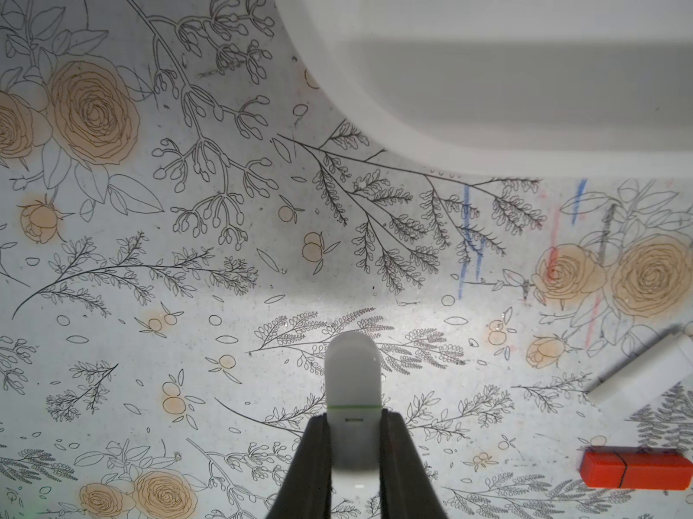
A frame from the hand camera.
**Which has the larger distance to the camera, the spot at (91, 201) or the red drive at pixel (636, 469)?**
That would be the red drive at pixel (636, 469).

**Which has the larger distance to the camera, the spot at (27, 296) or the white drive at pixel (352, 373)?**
That would be the spot at (27, 296).

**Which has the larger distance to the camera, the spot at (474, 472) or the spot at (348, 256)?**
That would be the spot at (474, 472).

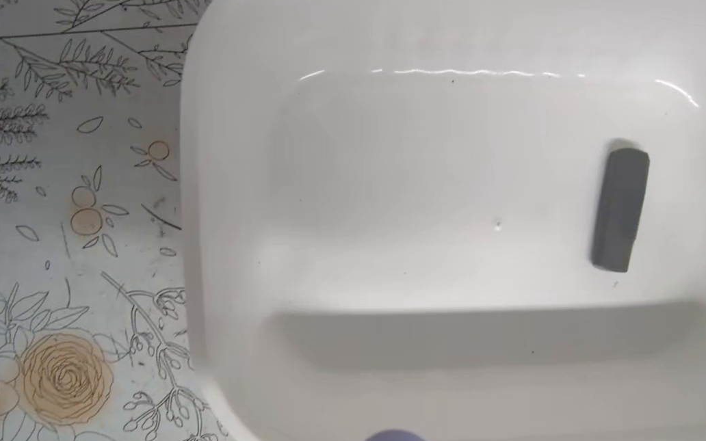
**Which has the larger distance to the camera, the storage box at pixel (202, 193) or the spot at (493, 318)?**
That would be the spot at (493, 318).

